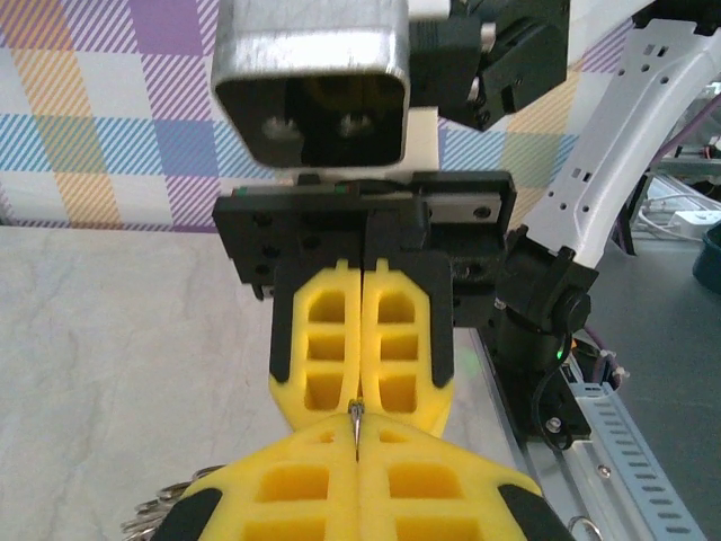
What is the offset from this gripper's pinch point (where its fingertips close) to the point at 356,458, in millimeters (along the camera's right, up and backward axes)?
(0, 5, 21)

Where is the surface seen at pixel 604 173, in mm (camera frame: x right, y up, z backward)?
(202, 80, -354)

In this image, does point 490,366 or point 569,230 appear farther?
point 490,366

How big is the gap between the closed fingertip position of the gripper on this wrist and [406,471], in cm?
2.3

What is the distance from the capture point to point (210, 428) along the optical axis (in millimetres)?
397

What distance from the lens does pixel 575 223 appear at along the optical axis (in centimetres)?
36.8

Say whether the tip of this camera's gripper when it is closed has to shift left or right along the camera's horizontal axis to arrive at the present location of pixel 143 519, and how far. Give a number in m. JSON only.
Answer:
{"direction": "left", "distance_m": 0.156}

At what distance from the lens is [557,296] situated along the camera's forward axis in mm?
386

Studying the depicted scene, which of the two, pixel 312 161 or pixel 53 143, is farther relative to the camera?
pixel 53 143

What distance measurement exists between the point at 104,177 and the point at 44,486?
50.3 cm

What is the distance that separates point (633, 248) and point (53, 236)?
2.938ft

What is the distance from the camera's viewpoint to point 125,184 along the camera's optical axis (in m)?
0.708

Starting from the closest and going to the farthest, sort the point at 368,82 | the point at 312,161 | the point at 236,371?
1. the point at 368,82
2. the point at 312,161
3. the point at 236,371

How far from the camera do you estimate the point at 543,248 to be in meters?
0.389

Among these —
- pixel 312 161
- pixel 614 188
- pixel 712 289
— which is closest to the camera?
pixel 312 161

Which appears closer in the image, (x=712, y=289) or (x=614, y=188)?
(x=614, y=188)

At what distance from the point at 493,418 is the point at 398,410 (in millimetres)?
333

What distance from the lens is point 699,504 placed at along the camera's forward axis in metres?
0.355

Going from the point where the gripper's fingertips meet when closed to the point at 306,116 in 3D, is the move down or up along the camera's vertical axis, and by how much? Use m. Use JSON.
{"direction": "up", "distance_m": 0.069}

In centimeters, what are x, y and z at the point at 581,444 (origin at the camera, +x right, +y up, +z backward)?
(20.7, -15.7, -39.8)

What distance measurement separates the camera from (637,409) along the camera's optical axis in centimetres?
43.1

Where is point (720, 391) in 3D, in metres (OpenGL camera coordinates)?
(0.378, -0.123, -0.452)

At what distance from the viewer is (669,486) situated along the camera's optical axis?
366mm

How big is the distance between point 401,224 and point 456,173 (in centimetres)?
3.3

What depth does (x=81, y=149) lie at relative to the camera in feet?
2.221

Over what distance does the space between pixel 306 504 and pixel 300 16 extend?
86 mm
